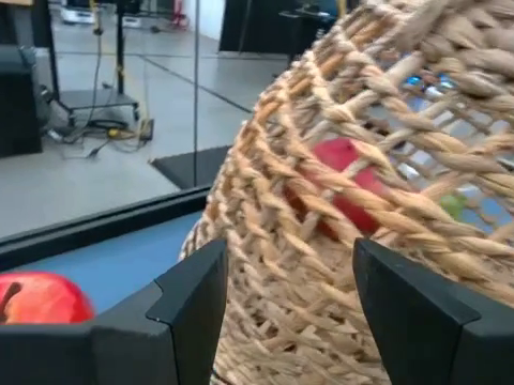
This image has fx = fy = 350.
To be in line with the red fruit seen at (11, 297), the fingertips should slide 4.7 inches to the left.
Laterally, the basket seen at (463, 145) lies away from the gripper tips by 2.2 inches to the right.
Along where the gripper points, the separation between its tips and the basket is 0.4 inches.
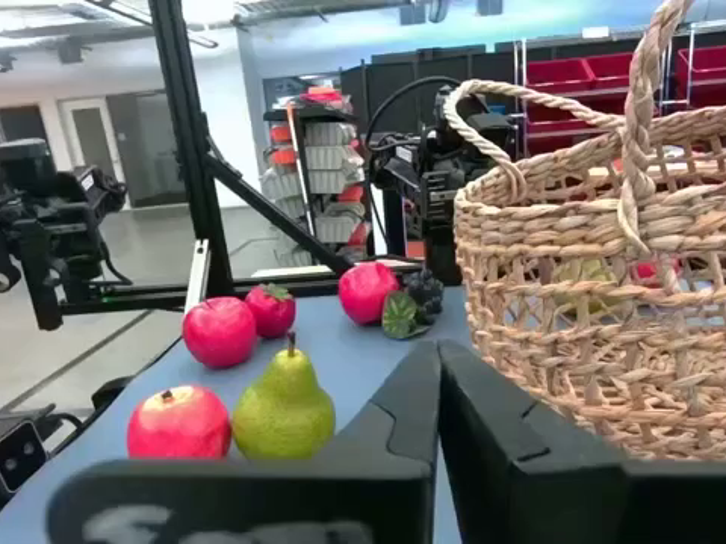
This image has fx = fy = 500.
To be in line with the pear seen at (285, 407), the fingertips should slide 3.2 inches to the left.
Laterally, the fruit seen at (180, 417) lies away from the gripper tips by 6.2 inches to the left.
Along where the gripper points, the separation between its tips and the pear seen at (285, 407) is 7.7 inches.
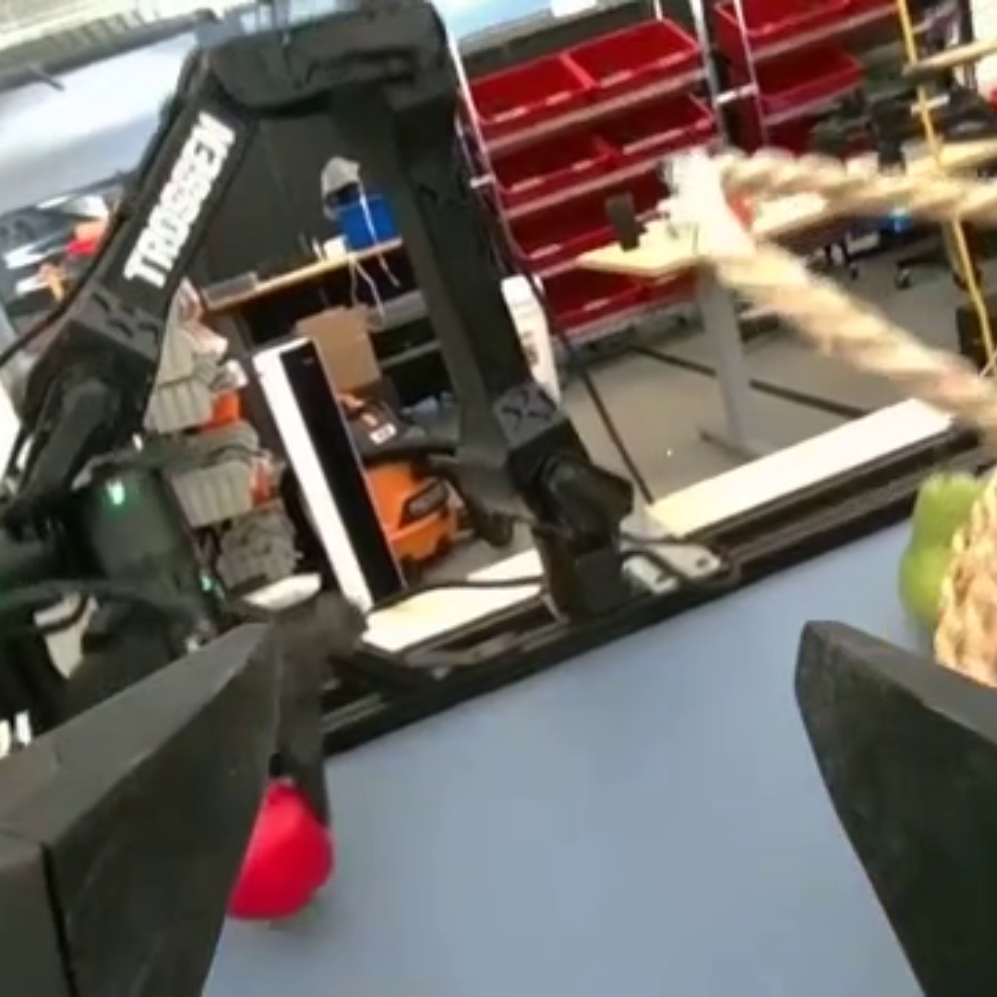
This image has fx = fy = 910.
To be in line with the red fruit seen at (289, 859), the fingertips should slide 3.4 inches to the left.
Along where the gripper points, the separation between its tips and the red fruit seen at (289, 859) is 9.7 inches.
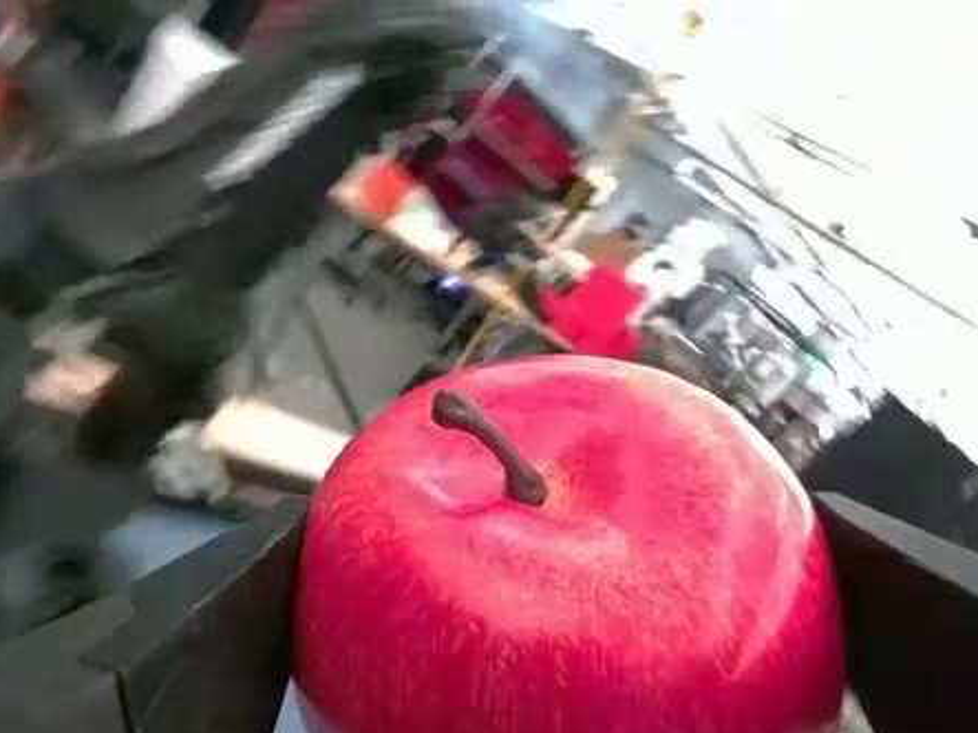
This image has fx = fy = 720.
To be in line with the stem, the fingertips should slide 0.6 inches to the left.
